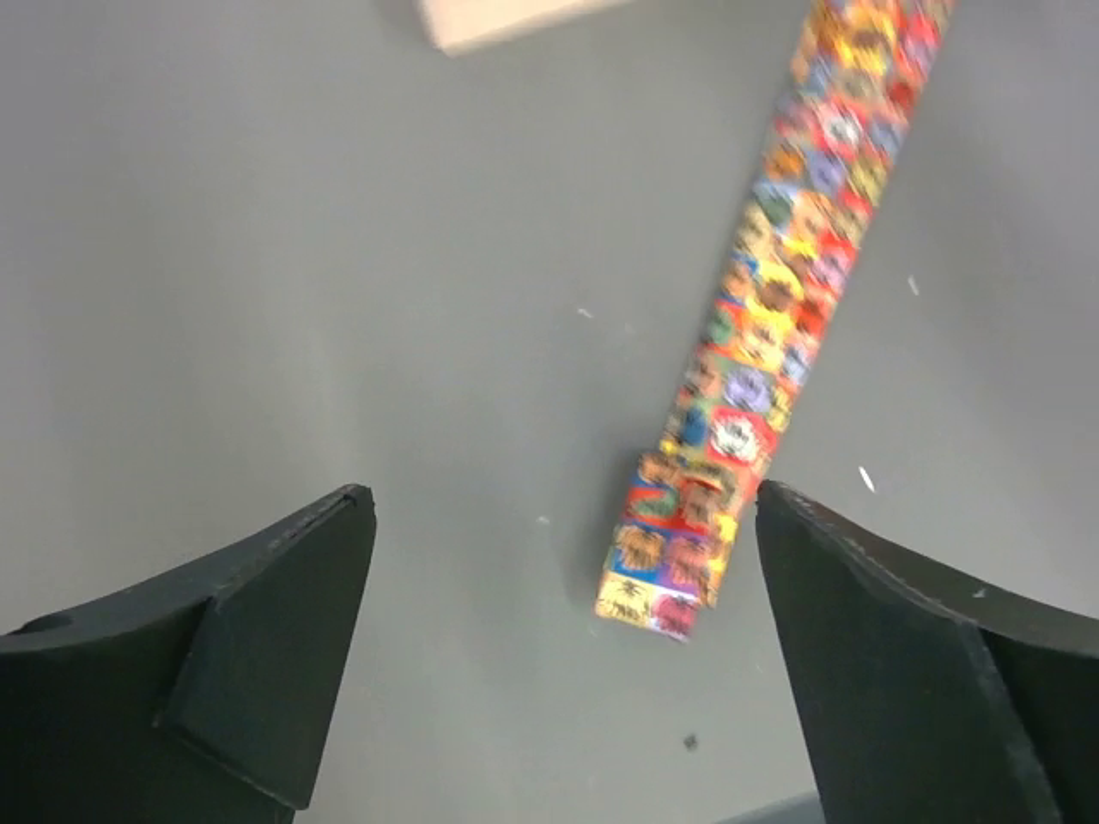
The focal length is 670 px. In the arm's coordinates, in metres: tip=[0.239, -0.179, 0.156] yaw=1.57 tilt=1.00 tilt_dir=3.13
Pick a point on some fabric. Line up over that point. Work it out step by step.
Fabric: at (864, 59)
Where the gripper would land: (562, 501)
Error right in the picture: about 0.137 m
Error up in the picture: about 0.198 m
Picture right, in the arm's axes = (cos(yaw), sin(yaw)) = (cos(1.57), sin(1.57)) = (0.001, 1.000)
Picture up, in the arm's axes = (-sin(yaw), cos(yaw)) = (-1.000, 0.001)
Move = error right * picture right + error up * picture up = 0.137 * (0.001, 1.000) + 0.198 * (-1.000, 0.001) = (-0.198, 0.137) m
Target = tip + move = (0.239, -0.179) + (-0.198, 0.137) = (0.041, -0.042) m
Distance to move = sqrt((-0.198)^2 + 0.137^2) = 0.241 m
Lined up to begin with (within 0.02 m)? 0.241 >= 0.02, so no
